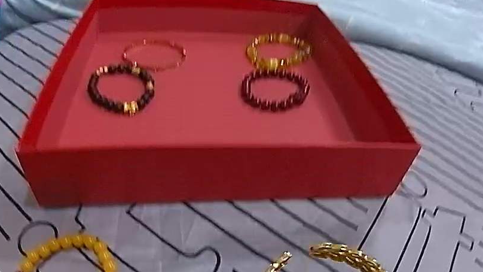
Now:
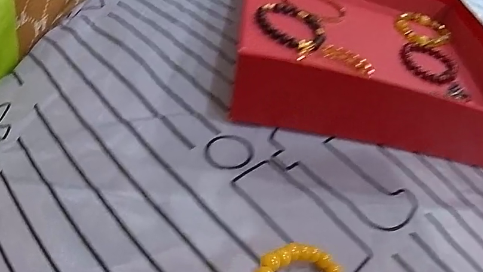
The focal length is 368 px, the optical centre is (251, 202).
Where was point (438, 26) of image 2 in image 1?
[298, 41]
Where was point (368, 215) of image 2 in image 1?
out of view
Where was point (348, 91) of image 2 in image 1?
[123, 164]
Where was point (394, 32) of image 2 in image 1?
[244, 61]
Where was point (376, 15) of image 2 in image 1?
[227, 47]
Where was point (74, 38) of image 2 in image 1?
out of view
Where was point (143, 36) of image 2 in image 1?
out of view
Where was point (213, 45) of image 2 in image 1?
hidden
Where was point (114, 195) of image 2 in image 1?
out of view
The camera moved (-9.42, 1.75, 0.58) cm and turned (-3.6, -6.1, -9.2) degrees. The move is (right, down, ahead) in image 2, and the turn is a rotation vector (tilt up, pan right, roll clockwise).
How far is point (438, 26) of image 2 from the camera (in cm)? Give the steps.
Match in image 1: (298, 41)
Lens distortion: too large to triangulate
Estimated depth: about 34.5 cm
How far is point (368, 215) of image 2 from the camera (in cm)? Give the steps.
Match in image 1: out of view, so can't triangulate
Estimated depth: about 19.0 cm
